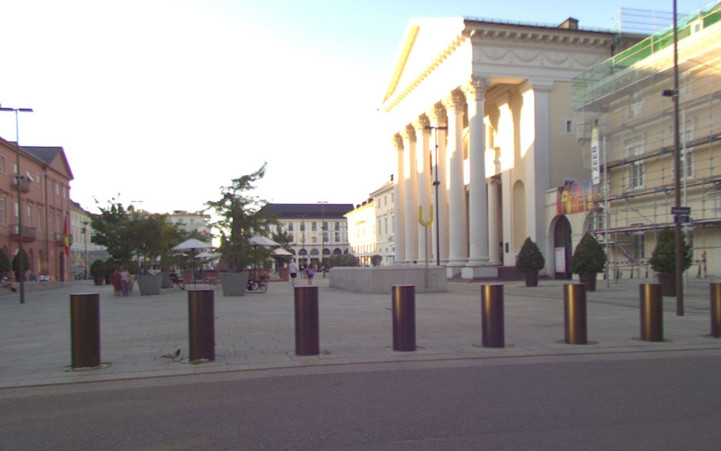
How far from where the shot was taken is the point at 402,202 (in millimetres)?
61914

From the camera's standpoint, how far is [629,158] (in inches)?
1303

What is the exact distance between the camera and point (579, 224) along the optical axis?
3982 cm

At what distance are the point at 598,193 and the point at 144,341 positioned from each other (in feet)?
113

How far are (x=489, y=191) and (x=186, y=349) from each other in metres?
45.6

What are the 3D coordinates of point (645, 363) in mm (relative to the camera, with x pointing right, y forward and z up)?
(3887, 7583, -1836)

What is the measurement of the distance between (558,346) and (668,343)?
76.6 inches

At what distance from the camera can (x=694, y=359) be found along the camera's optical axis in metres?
7.89

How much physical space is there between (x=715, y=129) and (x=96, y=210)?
34706mm

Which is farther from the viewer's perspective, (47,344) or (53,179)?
(53,179)

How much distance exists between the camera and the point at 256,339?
10240mm

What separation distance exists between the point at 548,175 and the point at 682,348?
37344mm

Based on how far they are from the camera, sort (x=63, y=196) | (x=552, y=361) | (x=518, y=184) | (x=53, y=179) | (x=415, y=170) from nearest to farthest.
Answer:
(x=552, y=361) → (x=518, y=184) → (x=415, y=170) → (x=53, y=179) → (x=63, y=196)

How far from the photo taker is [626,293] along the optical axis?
2641 centimetres

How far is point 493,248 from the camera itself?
51.5 metres

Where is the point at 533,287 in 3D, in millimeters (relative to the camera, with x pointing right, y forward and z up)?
(10324, 33468, -3641)

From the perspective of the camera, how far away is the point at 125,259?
115ft

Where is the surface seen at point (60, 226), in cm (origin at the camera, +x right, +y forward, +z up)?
(-4039, 7520, -20)

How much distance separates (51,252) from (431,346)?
73667 mm

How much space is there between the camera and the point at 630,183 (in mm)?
34568

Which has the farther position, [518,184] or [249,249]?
[518,184]

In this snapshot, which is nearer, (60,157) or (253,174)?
(253,174)

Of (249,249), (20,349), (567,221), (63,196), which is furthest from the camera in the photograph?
(63,196)
